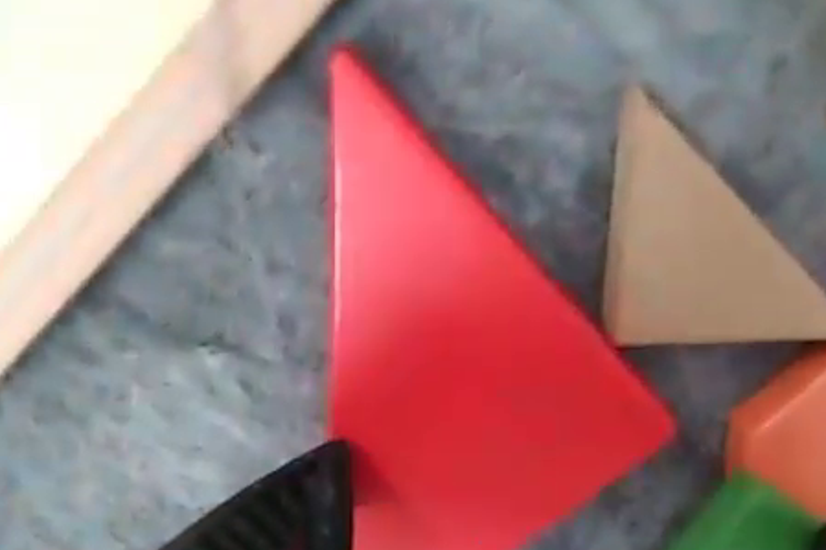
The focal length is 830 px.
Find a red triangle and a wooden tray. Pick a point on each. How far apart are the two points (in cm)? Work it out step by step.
Red triangle: pixel (447, 447), depth: about 12.1 cm
Wooden tray: pixel (81, 245), depth: about 11.3 cm
Gap across the image: about 5.8 cm
Depth gap = 12.1 - 11.3 = 0.8 cm
Distance = sqrt(gap across the image^2 + depth gap^2) = sqrt(5.8^2 + 0.8^2) = 5.9 cm
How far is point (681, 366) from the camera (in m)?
0.125
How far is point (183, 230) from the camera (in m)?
0.118
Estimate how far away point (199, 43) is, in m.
0.104
